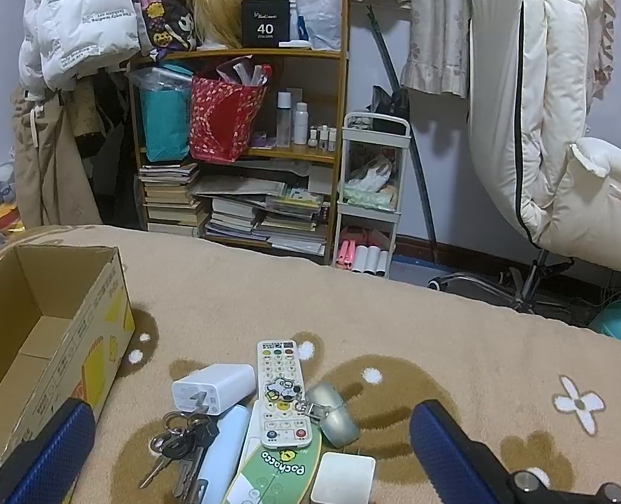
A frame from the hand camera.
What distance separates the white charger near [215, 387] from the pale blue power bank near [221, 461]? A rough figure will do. 6 centimeters
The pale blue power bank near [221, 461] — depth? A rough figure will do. 26 centimeters
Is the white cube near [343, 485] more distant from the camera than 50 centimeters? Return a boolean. false
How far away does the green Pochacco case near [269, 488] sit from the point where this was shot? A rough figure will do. 24 centimeters
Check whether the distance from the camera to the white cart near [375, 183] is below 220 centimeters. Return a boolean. true
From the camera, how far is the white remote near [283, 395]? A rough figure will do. 31 centimeters
